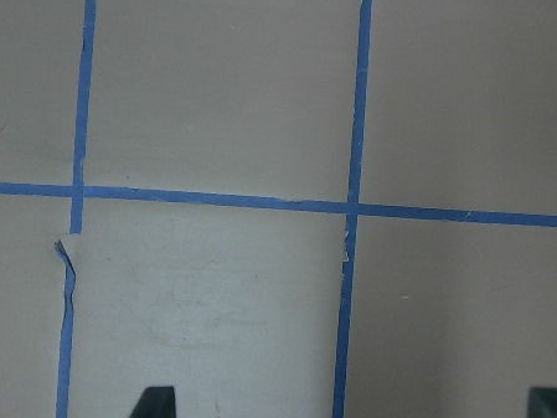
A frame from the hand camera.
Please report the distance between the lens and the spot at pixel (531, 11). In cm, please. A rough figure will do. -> 49
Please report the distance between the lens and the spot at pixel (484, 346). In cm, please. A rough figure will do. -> 50
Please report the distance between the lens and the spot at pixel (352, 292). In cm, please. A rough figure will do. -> 51
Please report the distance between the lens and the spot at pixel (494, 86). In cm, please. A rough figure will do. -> 49
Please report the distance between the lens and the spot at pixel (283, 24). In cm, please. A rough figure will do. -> 50
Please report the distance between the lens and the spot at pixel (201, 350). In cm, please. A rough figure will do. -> 51
